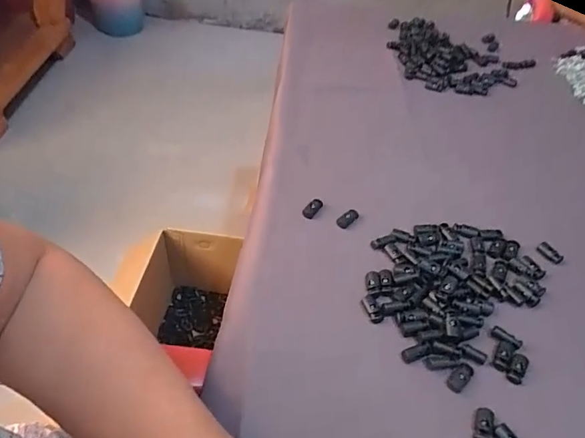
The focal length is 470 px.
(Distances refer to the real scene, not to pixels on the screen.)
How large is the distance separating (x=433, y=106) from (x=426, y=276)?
0.282 meters

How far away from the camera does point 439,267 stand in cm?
37.0

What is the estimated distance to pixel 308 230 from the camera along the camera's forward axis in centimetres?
41.1

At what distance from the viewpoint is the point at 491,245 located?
401mm

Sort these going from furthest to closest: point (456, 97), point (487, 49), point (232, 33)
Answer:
1. point (232, 33)
2. point (487, 49)
3. point (456, 97)

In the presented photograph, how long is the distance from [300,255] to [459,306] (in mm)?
131

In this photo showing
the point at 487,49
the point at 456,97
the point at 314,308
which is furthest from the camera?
the point at 487,49

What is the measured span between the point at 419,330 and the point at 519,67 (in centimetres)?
48.1

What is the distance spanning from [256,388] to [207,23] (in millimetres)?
1772

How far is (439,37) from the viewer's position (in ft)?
2.202

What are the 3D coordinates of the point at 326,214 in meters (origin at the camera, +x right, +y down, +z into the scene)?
(0.030, -0.004, 0.418)

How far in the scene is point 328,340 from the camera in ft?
1.324

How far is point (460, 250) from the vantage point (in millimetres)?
393

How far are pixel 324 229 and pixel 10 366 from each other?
0.815 feet

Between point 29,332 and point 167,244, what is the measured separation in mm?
588

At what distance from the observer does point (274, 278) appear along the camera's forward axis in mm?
386

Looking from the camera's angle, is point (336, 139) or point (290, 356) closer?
point (290, 356)

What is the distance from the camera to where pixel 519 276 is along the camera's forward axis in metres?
0.379

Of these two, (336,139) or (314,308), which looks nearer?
(314,308)

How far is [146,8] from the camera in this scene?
1.731 m

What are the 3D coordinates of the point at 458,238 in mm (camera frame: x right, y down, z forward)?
(143, 16, 403)

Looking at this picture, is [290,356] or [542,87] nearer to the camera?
[290,356]

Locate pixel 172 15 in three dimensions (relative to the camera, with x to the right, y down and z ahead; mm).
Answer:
(-454, -771, 1774)
